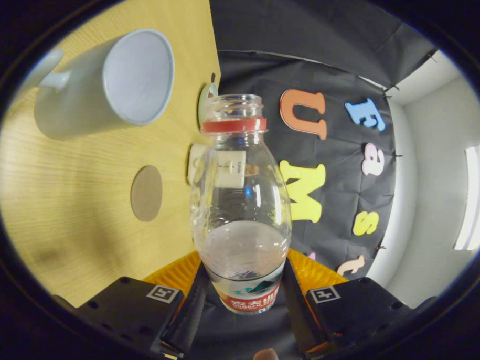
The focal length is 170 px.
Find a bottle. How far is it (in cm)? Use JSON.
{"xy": [241, 206], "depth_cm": 8.3}
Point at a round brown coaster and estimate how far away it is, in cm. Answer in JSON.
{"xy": [146, 193], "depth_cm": 26.7}
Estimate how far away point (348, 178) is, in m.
0.94
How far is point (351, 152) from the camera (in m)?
0.94
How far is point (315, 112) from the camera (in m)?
0.89
